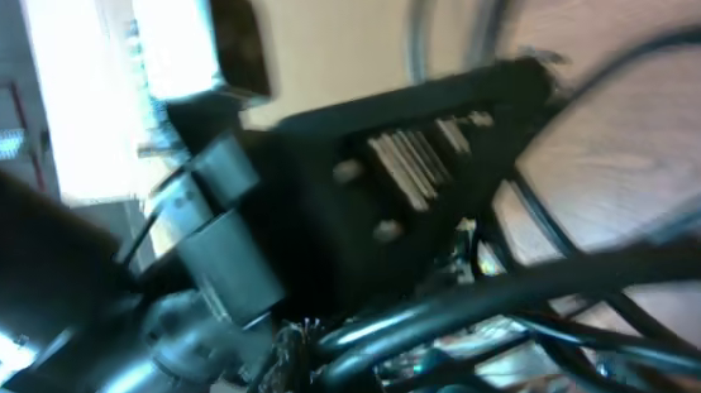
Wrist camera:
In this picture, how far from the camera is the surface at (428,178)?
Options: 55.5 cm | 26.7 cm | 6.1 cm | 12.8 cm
12.8 cm

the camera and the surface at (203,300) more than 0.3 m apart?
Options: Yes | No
No

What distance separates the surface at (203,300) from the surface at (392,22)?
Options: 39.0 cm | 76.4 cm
76.4 cm

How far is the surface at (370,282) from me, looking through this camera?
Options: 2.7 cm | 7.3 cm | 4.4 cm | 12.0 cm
12.0 cm

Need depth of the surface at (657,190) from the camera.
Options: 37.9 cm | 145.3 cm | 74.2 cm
37.9 cm

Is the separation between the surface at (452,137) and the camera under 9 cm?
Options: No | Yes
No

